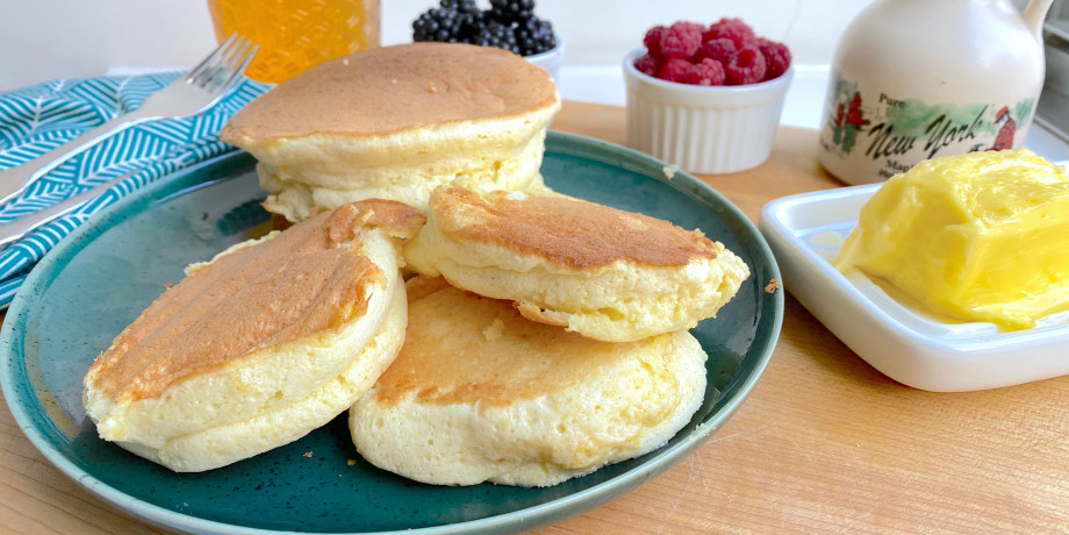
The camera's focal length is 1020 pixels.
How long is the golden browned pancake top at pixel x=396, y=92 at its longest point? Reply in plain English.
At full length, the golden browned pancake top at pixel x=396, y=92 measures close to 10.4cm.
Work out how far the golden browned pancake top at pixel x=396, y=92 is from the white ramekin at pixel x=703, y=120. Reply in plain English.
The golden browned pancake top at pixel x=396, y=92 and the white ramekin at pixel x=703, y=120 sit about 14.2cm from each other.
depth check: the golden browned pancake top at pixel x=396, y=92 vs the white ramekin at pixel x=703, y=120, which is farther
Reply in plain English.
In this photo, of the golden browned pancake top at pixel x=396, y=92 and the white ramekin at pixel x=703, y=120, the more distant one is the white ramekin.
